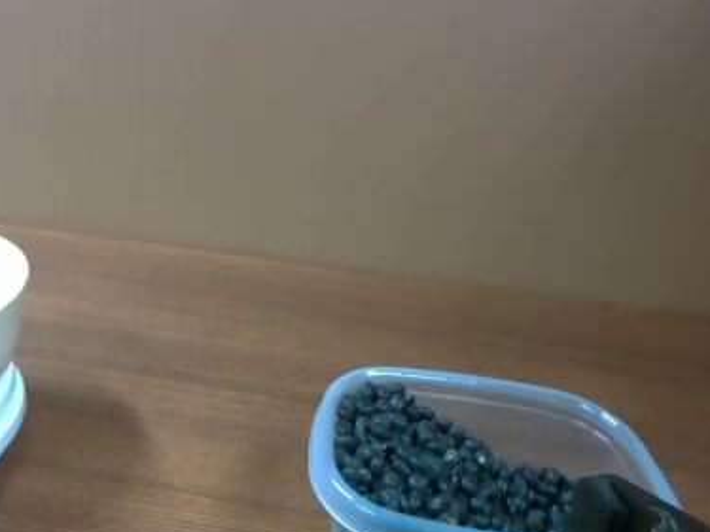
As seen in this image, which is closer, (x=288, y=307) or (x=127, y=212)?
(x=288, y=307)

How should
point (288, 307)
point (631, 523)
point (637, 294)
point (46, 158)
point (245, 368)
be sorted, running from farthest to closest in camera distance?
point (637, 294)
point (46, 158)
point (288, 307)
point (245, 368)
point (631, 523)

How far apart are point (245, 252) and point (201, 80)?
178 mm

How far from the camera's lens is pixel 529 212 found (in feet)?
2.04

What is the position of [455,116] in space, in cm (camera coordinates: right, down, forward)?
(9.1, -13.8, 58.4)

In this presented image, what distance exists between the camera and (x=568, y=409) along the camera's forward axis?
13.24 inches

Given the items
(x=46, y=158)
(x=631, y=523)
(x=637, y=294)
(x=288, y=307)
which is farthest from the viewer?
(x=637, y=294)

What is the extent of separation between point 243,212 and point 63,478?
34.8 centimetres

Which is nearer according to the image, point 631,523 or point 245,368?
point 631,523

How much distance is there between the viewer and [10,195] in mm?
617

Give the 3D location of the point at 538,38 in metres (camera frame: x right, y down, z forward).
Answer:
(0.158, -0.198, 0.557)

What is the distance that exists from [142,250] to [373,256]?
0.24m

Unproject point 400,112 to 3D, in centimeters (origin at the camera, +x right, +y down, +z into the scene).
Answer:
(4.1, -14.3, 58.3)

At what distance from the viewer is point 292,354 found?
47.5 centimetres

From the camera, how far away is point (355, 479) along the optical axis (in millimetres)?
270

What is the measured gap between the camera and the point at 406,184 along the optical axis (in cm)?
61.0

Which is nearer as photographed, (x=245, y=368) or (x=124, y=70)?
(x=245, y=368)

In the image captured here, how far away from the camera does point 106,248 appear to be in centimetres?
59.9

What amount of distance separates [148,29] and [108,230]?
8.23 inches

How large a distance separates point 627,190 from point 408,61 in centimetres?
24.3

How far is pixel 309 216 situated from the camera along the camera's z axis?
0.62m

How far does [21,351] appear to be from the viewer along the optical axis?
0.42 m

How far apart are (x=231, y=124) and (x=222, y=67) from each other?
0.174 ft
